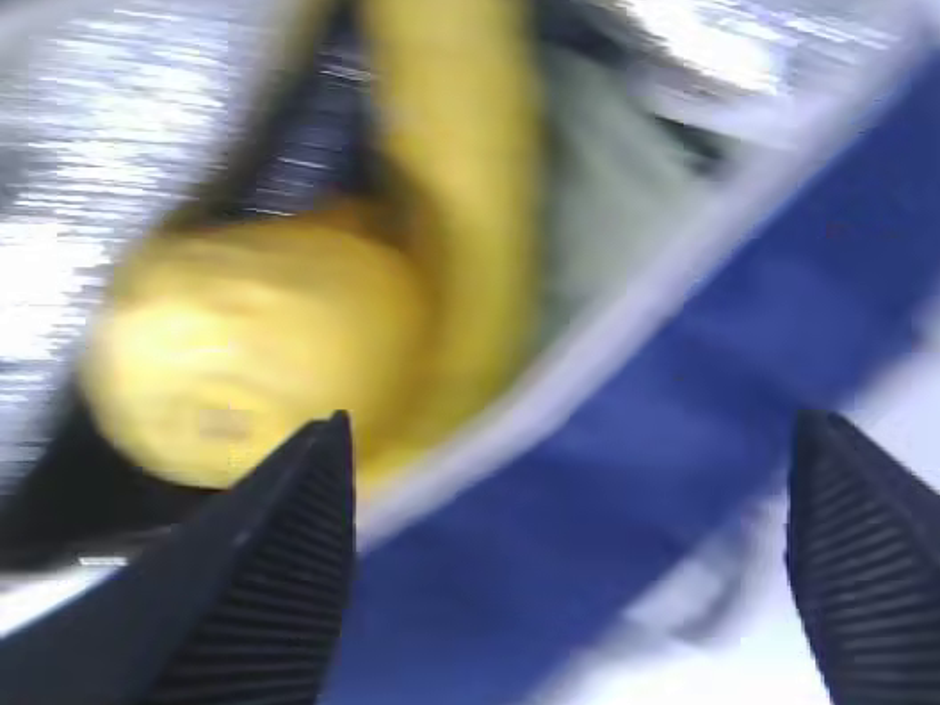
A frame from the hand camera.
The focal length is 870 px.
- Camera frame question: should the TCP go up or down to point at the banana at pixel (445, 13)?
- Up.
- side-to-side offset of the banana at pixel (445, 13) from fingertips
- Left: 2.7 cm.
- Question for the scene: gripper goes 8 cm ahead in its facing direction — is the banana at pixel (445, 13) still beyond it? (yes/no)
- Yes.
